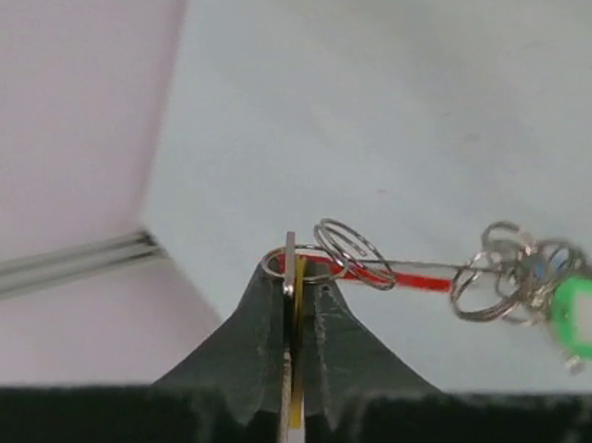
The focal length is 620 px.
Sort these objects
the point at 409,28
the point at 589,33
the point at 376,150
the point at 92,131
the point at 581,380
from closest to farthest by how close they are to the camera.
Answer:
the point at 589,33 < the point at 581,380 < the point at 409,28 < the point at 376,150 < the point at 92,131

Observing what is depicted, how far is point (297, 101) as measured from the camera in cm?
57.4

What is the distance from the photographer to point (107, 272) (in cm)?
83.2

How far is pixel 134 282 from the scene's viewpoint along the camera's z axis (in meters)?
0.83

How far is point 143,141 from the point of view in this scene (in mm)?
760

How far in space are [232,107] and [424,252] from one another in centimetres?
26.5

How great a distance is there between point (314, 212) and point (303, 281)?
0.47 metres

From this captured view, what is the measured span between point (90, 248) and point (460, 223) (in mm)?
523

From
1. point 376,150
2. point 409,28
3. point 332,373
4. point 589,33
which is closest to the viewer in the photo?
point 332,373

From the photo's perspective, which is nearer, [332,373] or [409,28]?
[332,373]

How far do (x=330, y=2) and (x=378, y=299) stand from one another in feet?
0.86

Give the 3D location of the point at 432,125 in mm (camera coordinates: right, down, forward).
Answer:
(105, -74, 472)

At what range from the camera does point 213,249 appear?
2.370 feet

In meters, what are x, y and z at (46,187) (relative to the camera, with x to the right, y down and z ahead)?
(-0.286, -0.039, 0.713)

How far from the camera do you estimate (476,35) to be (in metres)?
0.43

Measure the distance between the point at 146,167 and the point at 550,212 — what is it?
524 mm

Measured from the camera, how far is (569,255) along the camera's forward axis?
41.4 cm

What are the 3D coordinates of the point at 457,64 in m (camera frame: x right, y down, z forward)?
(0.118, -0.116, 0.446)

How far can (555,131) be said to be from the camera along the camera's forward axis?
0.40m

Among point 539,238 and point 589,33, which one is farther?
point 539,238

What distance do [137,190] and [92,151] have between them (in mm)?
99

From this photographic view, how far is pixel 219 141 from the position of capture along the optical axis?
0.67m

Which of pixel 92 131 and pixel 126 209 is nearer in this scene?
pixel 92 131
